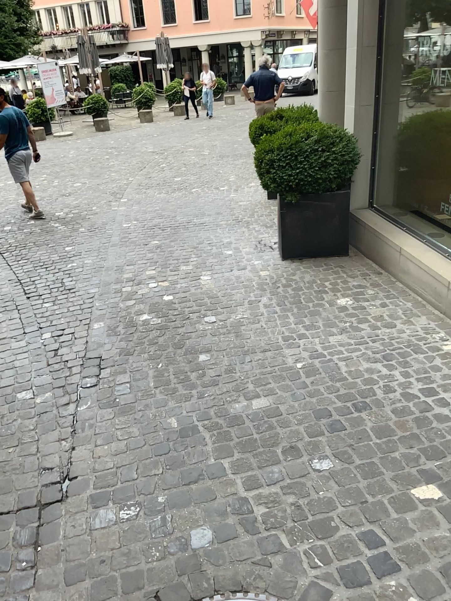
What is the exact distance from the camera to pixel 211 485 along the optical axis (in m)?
2.10

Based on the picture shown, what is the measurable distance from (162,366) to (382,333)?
139 cm

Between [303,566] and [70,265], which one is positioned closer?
[303,566]

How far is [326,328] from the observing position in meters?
3.26

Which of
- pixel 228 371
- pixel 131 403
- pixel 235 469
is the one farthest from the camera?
pixel 228 371

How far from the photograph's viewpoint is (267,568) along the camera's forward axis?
1.72m

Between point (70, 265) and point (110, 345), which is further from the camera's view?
point (70, 265)

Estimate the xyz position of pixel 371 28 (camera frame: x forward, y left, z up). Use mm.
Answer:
(4109, -1201, 2178)

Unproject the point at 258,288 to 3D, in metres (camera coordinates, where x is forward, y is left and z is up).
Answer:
(3.99, -0.27, 0.04)

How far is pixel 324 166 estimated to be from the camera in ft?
13.6

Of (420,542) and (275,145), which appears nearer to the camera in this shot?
(420,542)

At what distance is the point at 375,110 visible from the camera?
4.42 metres

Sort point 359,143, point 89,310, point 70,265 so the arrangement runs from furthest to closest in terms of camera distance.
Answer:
point 70,265 > point 359,143 > point 89,310

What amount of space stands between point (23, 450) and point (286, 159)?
9.69 feet

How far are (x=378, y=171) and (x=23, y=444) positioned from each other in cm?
374

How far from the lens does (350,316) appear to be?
3379mm

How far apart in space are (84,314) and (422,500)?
274 cm

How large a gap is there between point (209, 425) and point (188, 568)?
2.60ft

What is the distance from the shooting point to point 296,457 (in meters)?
2.19

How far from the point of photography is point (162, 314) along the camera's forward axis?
3.73m

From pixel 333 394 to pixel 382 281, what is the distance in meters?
1.60

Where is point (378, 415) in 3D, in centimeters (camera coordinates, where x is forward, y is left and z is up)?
(240, -74, -58)

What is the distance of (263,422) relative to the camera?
2.45 m
